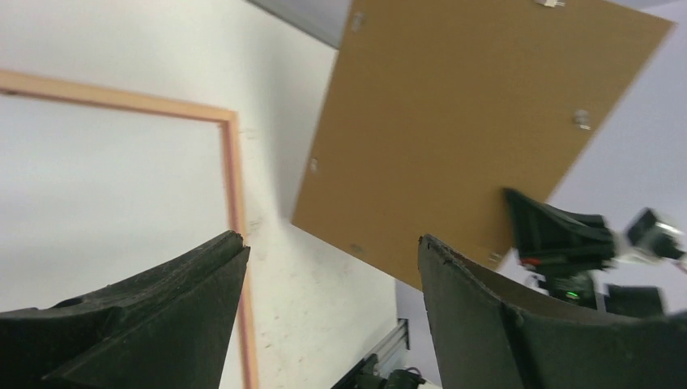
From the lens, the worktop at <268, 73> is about 57 cm away.
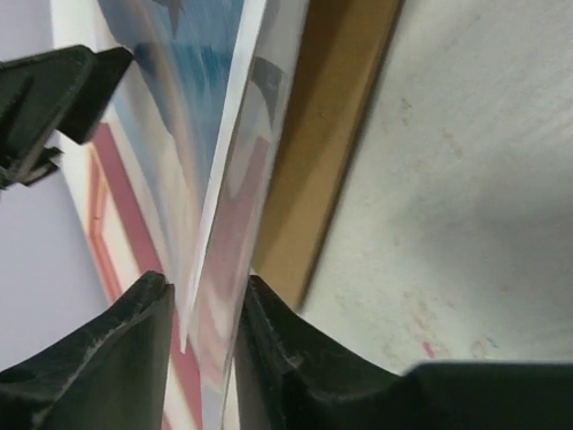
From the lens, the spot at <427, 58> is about 13 cm away.
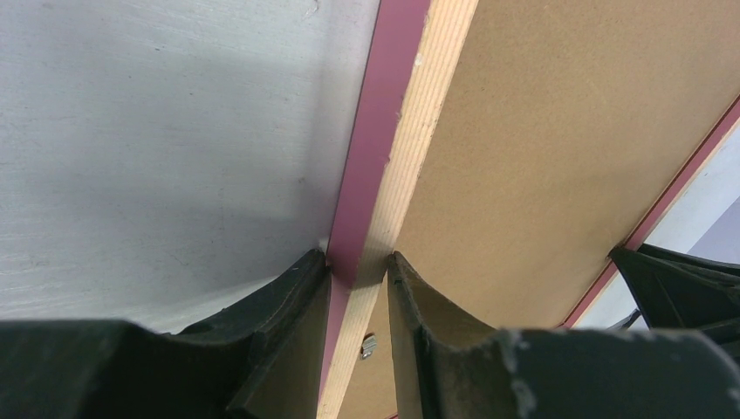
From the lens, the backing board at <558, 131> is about 18 cm away.
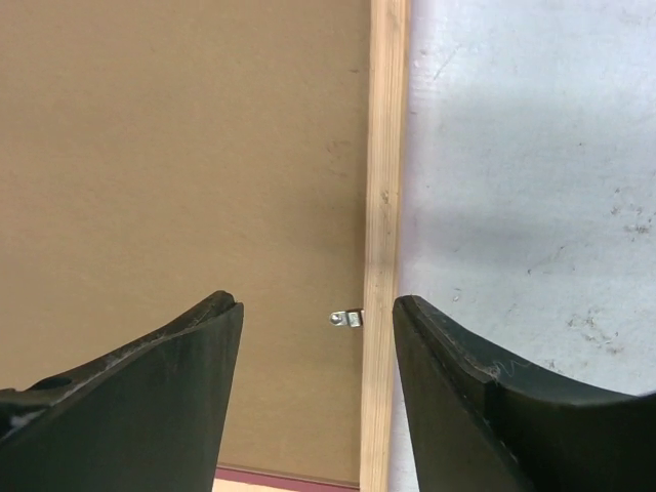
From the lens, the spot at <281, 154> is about 22 cm away.
